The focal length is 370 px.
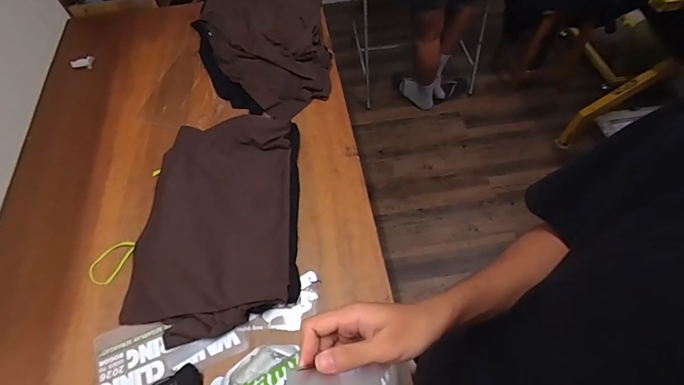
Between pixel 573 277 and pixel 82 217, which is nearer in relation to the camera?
pixel 573 277

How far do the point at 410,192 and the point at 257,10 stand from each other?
1.073 metres

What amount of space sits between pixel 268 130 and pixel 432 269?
103.8 cm

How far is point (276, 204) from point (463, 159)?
1.367 metres

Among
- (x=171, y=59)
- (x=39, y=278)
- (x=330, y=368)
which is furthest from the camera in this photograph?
(x=171, y=59)

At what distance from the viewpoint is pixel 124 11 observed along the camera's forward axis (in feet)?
4.346

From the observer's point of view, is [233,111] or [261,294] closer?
[261,294]

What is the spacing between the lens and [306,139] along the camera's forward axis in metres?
1.013

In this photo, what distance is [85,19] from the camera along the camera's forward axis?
1.304m

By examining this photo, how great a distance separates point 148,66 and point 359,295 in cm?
95.9

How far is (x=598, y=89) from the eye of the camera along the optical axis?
7.489 ft

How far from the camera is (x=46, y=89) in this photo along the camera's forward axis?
113.6 centimetres

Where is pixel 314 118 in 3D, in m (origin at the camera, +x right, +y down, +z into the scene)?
(-0.076, -0.205, 1.034)

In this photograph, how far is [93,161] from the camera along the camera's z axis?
0.976m

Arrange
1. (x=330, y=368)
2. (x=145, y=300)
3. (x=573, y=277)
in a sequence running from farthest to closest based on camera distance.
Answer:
(x=145, y=300)
(x=573, y=277)
(x=330, y=368)

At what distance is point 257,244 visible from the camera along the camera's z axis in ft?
2.791

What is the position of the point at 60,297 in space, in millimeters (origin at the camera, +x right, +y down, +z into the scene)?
(-609, 226, 802)

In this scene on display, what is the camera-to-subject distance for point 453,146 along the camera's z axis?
2044 millimetres

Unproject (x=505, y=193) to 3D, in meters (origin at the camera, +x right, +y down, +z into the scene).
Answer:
(0.817, 0.006, 1.855)

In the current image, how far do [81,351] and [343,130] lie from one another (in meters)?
0.773

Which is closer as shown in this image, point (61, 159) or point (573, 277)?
point (573, 277)

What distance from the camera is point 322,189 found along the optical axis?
947 mm

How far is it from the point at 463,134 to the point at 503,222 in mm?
558
